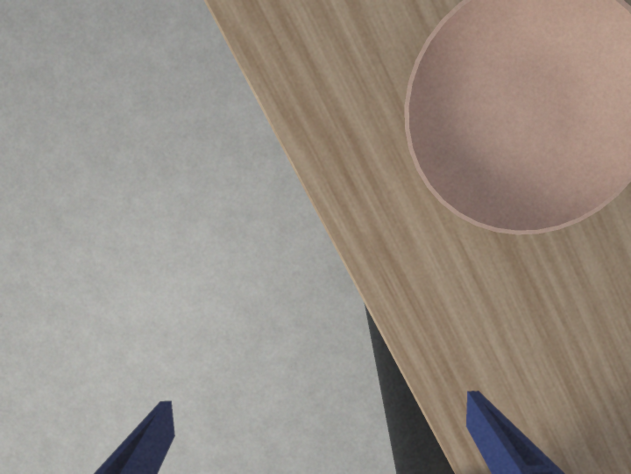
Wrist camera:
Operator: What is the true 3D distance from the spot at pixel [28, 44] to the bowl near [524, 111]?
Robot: Roughly 132.1 centimeters in a straight line.
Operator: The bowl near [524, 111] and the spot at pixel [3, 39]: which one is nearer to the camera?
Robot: The bowl near [524, 111] sits closer.
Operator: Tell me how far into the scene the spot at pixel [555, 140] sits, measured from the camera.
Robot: 33.2 centimeters or so.
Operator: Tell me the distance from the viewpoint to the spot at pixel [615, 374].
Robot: Looks like 36.8 centimeters.
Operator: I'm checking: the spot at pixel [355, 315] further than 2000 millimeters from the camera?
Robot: Nope
